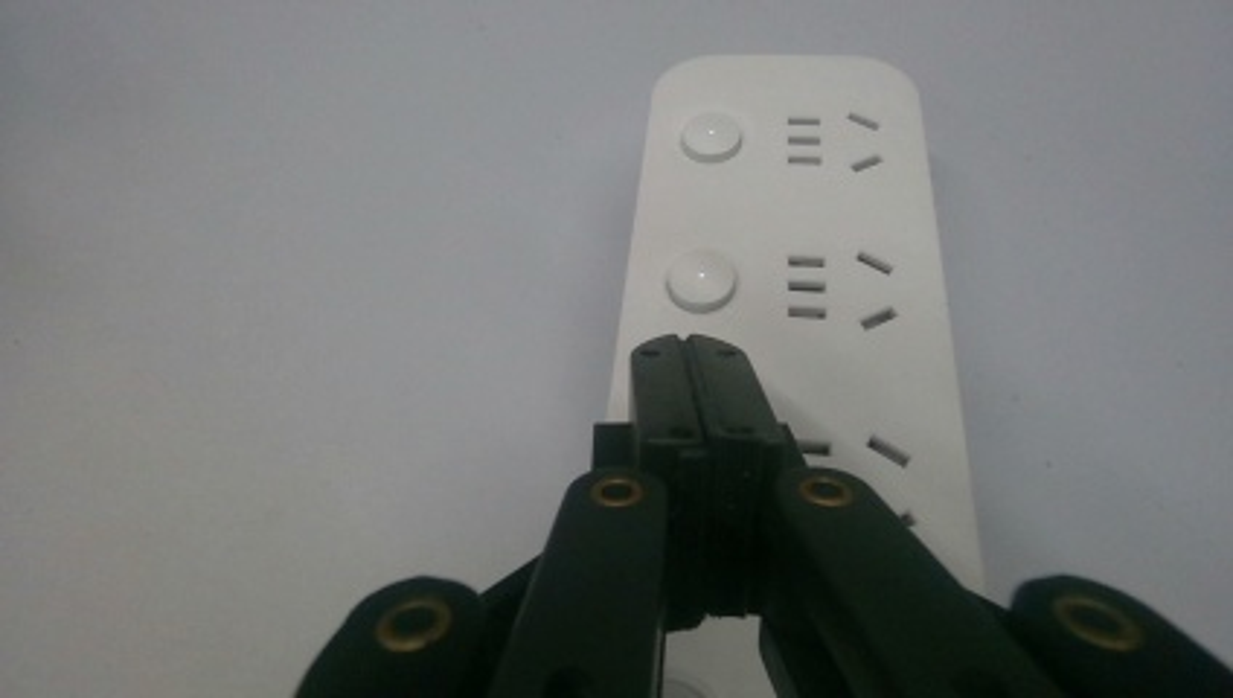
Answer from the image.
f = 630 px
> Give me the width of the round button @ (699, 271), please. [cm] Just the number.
1.4
